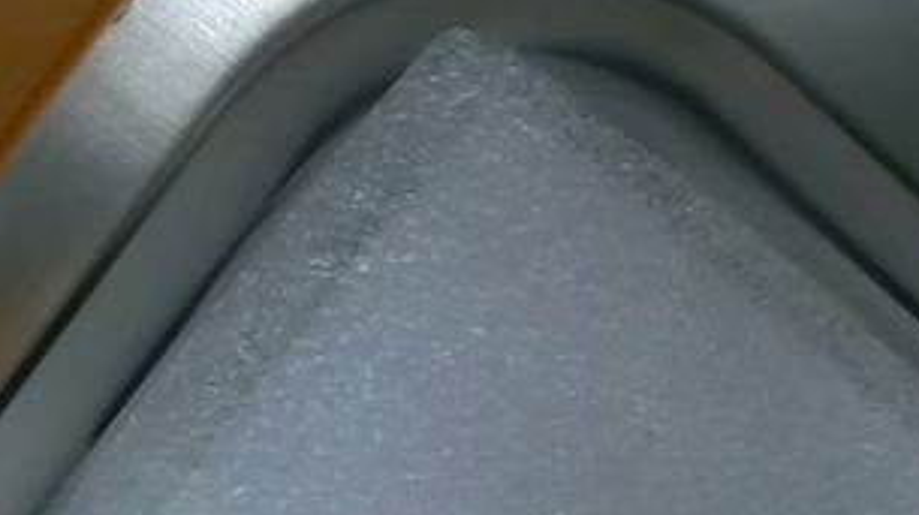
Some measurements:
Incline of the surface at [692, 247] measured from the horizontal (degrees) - 4 degrees
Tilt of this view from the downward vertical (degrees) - 8 degrees
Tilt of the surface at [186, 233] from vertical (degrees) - 12 degrees
